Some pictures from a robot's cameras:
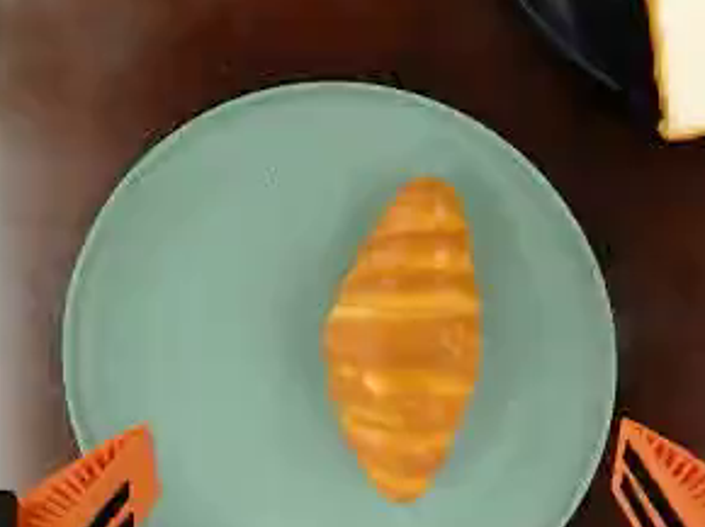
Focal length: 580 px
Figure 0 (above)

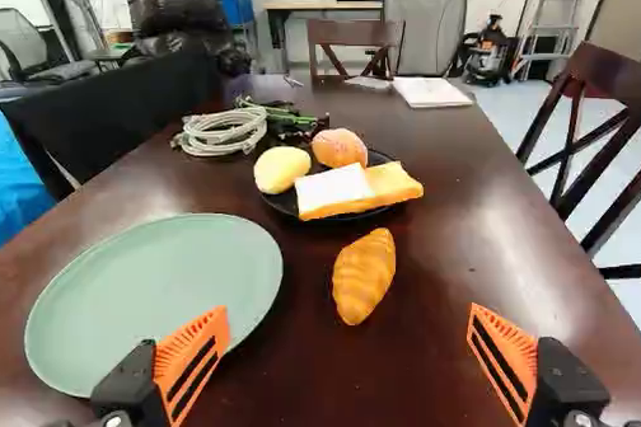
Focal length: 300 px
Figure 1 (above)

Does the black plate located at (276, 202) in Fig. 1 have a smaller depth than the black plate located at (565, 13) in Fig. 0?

No

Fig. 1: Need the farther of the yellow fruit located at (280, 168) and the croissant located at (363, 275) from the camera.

The yellow fruit

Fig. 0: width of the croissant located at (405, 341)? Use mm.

67 millimeters

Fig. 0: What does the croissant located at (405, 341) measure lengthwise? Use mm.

136 millimeters

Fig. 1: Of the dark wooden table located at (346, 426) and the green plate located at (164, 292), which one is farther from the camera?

The green plate

